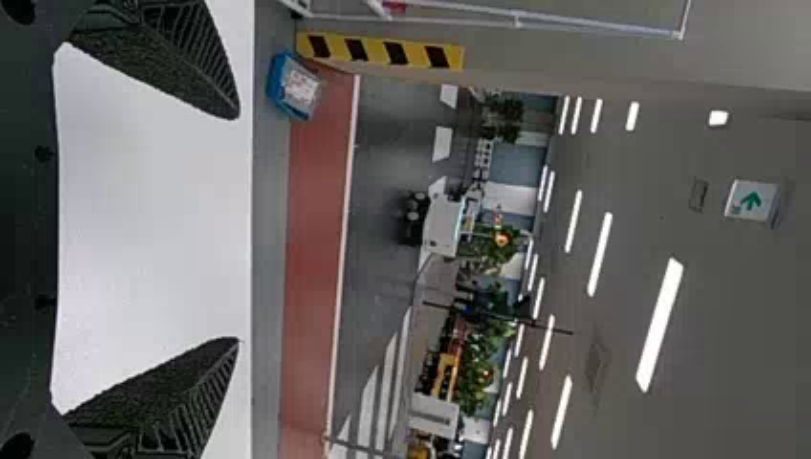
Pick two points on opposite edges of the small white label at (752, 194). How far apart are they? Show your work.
True span: about 21.6 cm
Edge pixels: (749, 218), (754, 182)
Span in pixels = sqrt((754 - 749)^2 + (218 - 182)^2) = 36 px
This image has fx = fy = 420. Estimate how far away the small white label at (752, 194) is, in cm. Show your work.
Depth = focal length * true span / span in pixels = 420 * 21.6 / 36 = 252.0 cm
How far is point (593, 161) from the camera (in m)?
7.482
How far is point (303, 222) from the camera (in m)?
2.425
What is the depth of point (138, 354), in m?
0.303
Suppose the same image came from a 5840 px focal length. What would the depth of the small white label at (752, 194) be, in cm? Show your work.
Depth = focal length * true span / span in pixels = 5840 * 21.6 / 36 = 3504.0 cm
